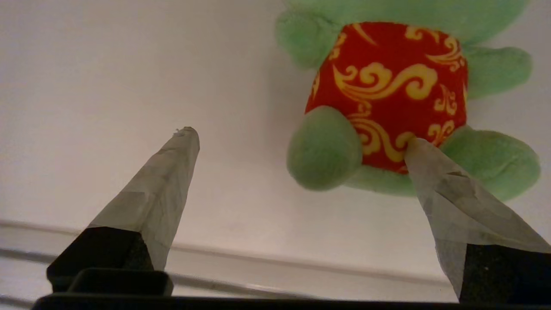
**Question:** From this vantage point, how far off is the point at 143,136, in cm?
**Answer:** 21.1cm

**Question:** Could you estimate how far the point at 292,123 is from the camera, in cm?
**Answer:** 19.0cm

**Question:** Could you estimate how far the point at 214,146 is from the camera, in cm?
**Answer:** 20.0cm

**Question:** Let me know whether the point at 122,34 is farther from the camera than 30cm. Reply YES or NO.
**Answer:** NO

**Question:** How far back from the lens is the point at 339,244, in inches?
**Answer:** 7.1in

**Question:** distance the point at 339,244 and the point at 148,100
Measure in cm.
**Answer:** 17.5cm

